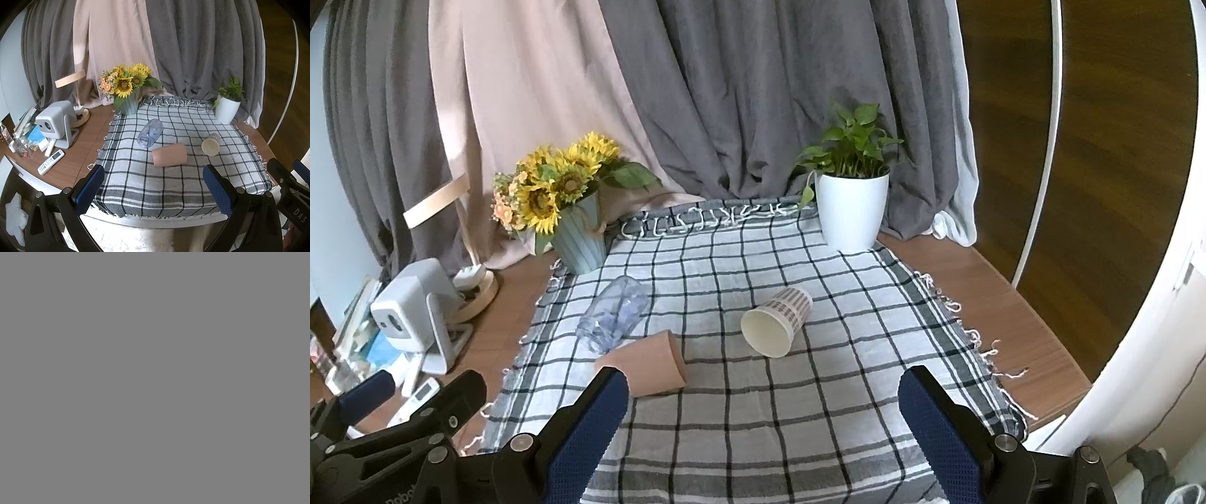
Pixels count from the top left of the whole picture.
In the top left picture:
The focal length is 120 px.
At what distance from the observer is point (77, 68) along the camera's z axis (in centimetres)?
57.0

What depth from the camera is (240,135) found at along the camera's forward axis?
518 millimetres

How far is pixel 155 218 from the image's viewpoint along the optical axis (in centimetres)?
40.9

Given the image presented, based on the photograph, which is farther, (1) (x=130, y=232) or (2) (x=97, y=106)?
(2) (x=97, y=106)

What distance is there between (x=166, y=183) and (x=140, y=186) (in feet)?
0.27

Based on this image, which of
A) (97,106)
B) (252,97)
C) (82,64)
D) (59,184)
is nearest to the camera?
(59,184)

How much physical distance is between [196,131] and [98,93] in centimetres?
68.9

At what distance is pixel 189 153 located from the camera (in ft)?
1.45

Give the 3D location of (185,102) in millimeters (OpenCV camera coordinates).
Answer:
(207, -189, 734)

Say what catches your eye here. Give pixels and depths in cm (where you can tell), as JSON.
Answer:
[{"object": "paper cup", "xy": [211, 145], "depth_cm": 41.5}, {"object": "clear plastic cup", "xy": [150, 134]}, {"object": "projector", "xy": [56, 122], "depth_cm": 35.5}, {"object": "checked cloth", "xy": [174, 186], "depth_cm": 33.8}, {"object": "pink cup", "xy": [169, 155], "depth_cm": 36.7}, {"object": "tabletop", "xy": [91, 139], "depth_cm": 50.2}]

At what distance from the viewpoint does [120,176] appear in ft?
1.19

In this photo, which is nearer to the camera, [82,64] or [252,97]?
[252,97]

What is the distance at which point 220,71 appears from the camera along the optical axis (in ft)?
1.88

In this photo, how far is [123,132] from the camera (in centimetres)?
53.6

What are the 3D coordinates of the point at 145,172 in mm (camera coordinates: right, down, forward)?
(-28, 135, 379)

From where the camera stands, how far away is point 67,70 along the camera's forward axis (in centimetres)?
60.1

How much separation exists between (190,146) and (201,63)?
46.1 centimetres

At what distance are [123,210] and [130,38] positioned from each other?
2.577 feet
